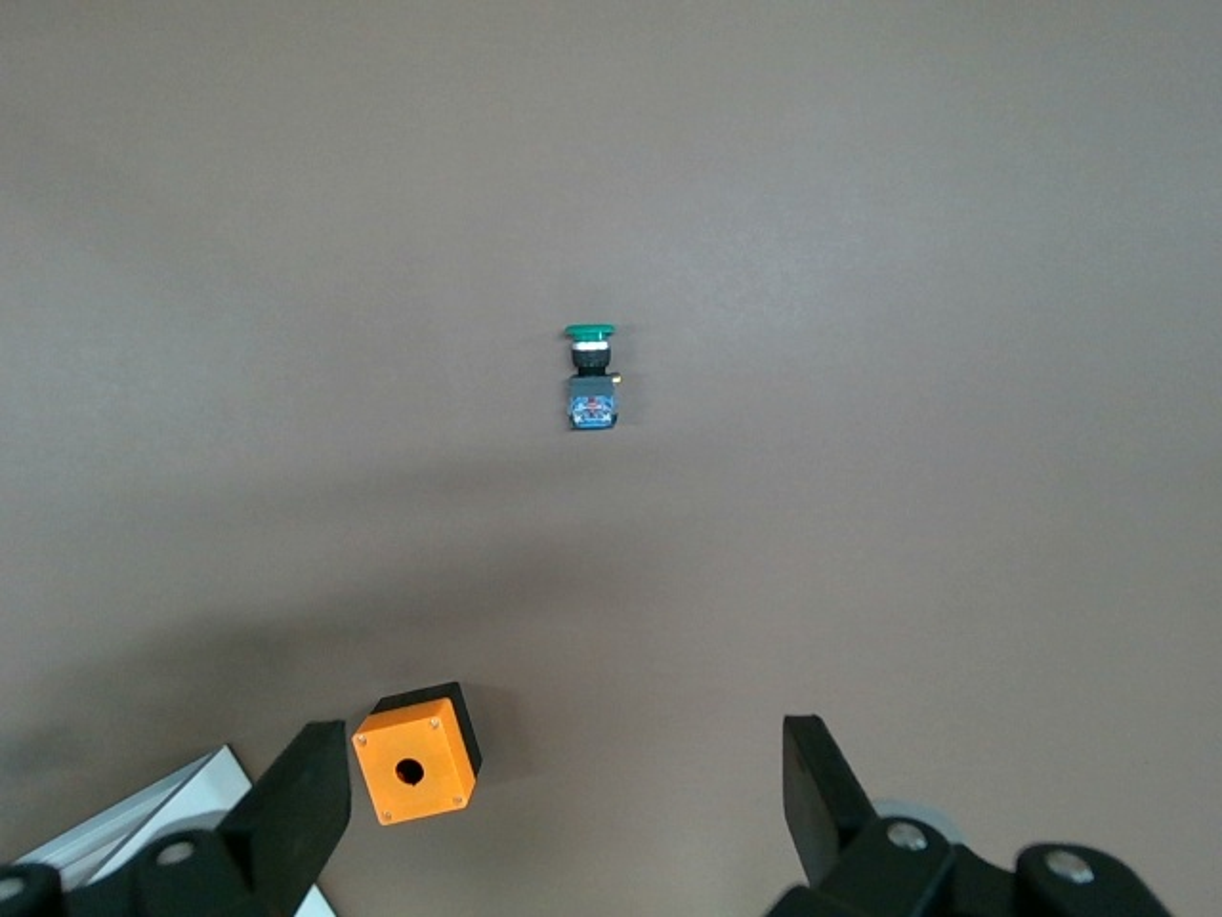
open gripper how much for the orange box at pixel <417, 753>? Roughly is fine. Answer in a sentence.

The physical width of the orange box at pixel <417, 753> comes out to 9 centimetres.

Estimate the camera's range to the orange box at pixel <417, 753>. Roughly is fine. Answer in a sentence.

The depth of the orange box at pixel <417, 753> is 57 centimetres.

